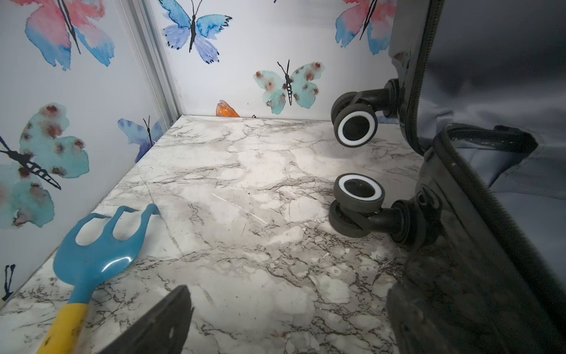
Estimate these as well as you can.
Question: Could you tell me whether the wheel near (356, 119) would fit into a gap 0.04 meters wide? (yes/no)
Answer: No.

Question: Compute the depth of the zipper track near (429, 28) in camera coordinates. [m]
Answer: The distance from the camera to the zipper track near (429, 28) is 0.148 meters.

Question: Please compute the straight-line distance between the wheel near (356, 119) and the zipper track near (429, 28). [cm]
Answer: The distance of the wheel near (356, 119) from the zipper track near (429, 28) is about 10.5 centimeters.

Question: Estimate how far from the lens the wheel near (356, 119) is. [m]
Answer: The wheel near (356, 119) has a depth from the camera of 0.244 meters.

